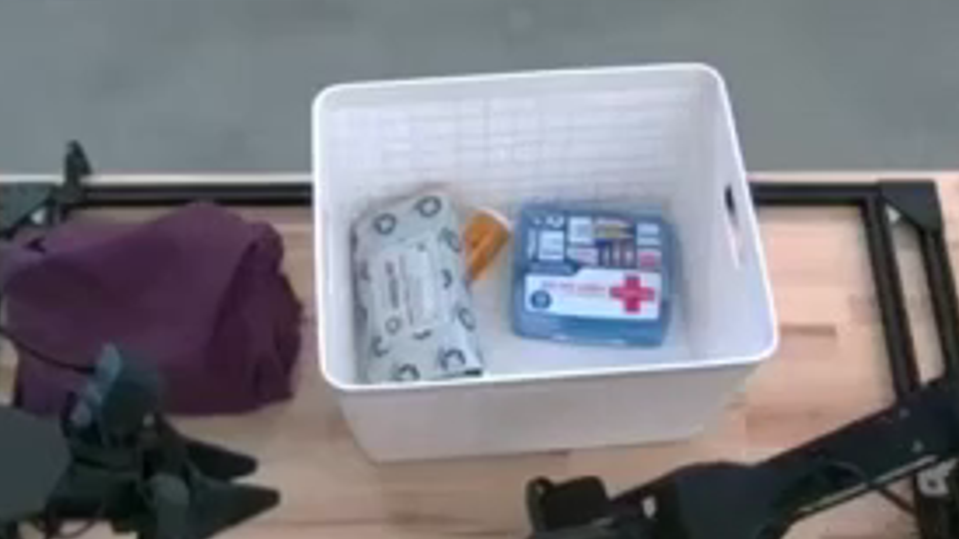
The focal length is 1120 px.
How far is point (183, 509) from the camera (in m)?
0.645
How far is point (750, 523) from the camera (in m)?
0.728
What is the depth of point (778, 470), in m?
0.728
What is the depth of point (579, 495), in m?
0.925
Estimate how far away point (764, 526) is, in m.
0.725
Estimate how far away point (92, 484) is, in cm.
68.6
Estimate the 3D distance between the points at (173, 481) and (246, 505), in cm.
8.4
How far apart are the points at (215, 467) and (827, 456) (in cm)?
40.9
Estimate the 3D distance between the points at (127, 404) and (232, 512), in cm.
9.9
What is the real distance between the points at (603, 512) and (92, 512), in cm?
42.2
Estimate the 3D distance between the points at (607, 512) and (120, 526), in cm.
40.7
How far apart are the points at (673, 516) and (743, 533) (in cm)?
5.0
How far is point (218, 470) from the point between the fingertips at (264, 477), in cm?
3.6
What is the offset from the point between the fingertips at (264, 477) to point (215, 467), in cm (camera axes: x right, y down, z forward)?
-3.6, -0.6, 1.1
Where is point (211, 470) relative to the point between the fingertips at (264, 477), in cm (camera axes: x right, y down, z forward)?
-3.8, -0.4, 1.1
